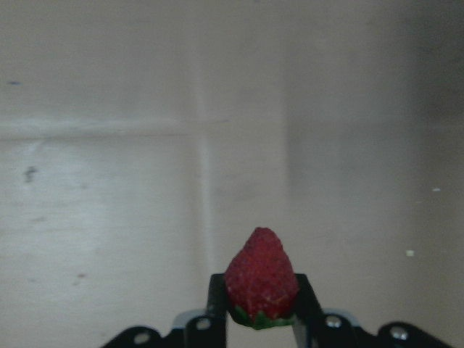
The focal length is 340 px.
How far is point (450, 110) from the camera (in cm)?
23.2
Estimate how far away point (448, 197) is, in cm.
24.6
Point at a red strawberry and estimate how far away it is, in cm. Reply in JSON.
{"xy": [262, 283], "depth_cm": 12.8}
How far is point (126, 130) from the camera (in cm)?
22.4
